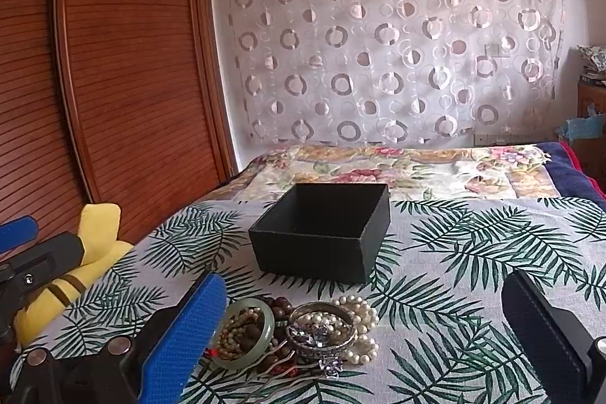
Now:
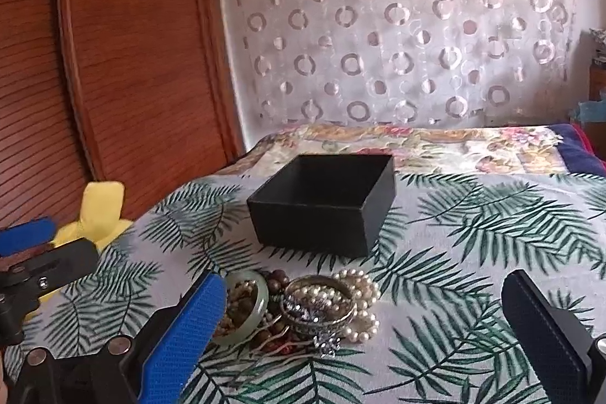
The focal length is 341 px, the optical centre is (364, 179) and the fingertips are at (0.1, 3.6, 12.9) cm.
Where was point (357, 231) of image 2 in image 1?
[355, 259]
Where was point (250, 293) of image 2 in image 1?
[256, 319]
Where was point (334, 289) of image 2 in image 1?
[335, 316]
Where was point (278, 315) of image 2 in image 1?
[284, 340]
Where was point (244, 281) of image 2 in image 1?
[248, 307]
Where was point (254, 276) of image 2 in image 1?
[258, 303]
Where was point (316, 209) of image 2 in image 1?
[316, 239]
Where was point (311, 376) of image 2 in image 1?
[317, 396]
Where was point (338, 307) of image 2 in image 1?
[340, 332]
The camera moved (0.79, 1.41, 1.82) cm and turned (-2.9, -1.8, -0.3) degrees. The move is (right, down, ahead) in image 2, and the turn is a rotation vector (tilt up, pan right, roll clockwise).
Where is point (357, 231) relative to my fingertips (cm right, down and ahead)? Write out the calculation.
Same point in image 1: (355, 259)
Lens distortion: too large to triangulate
Depth by eye: about 30.7 cm
Right of the camera = (x - centre x) * depth / focal length = (357 - 364) * 30.7 / 341 = -0.6 cm
Down from the camera = (y - centre y) * depth / focal length = (231 - 179) * 30.7 / 341 = 4.7 cm
From the fingertips = (right, down, depth) - fingertips = (-0.6, 4.7, 30.7) - (0.1, 3.6, 12.9) = (-0.7, 1.1, 17.8) cm
If I closed now, would that point be between the fingertips? no
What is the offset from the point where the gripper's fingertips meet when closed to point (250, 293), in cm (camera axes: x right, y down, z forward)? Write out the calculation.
Same point in image 1: (256, 319)
Lens distortion: too large to triangulate
Depth by eye: about 25.9 cm
Right of the camera: about -9.3 cm
Down from the camera: about 9.4 cm
From the fingertips = (right, down, depth) - fingertips = (-9.3, 9.4, 25.9) - (0.1, 3.6, 12.9) = (-9.4, 5.8, 13.0) cm
If I closed now, would that point be between the fingertips? no
